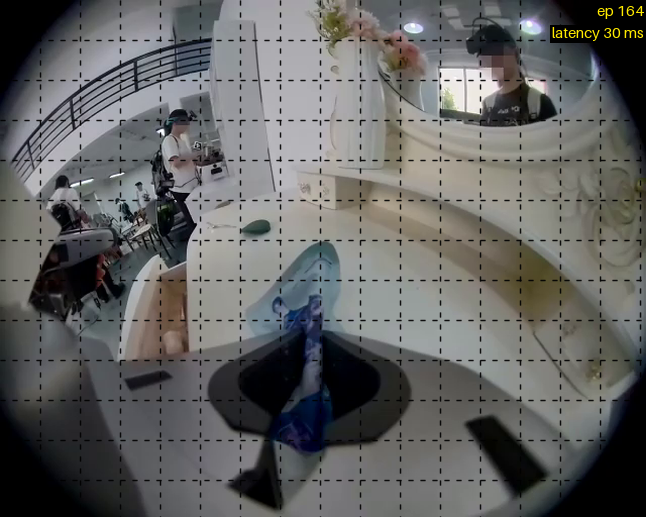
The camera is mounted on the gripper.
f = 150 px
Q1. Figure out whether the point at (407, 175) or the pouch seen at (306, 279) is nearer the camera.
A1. It's the pouch seen at (306, 279).

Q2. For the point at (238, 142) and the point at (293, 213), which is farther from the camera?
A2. I'd go with the point at (238, 142).

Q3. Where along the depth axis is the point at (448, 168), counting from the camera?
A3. 17.9cm.

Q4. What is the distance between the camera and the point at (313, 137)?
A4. The camera is 45.0cm from the point at (313, 137).

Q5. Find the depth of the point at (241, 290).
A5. About 16.3cm.

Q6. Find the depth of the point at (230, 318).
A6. About 13.2cm.

